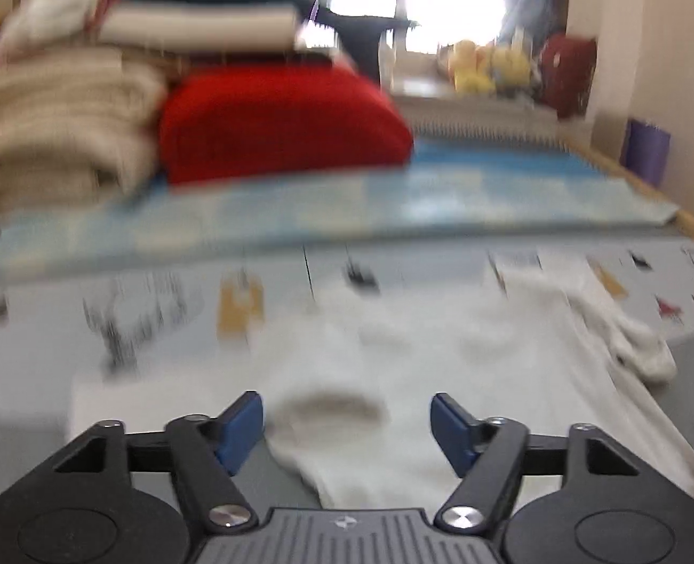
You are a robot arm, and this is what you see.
Is distance camera to the pale printed sheet at [147, 311] smaller than 700 millimetres? (Y/N)
Not visible? Then just say absent. -> Y.
Let me know the depth of the white long-sleeved shirt at [494, 370]. Roughly is fine. Say it as you would aloud. Not visible? Then just say absent. -> Four hundred twenty-one millimetres.
What's the 3D distance the red cushion at [280, 123] to the surface at [112, 283]? Roughly is fine. Say it as you would aloud. Not visible? Then just say absent. -> Four hundred sixty millimetres.
Report the depth value at the surface at [579, 23]. Roughly is fine. Say it as you would aloud. -> One thousand two hundred forty-eight millimetres.
How far back from the lens is the surface at [198, 79]? Roughly is fine. Say it as you would aloud. -> Seven hundred fifty-nine millimetres.
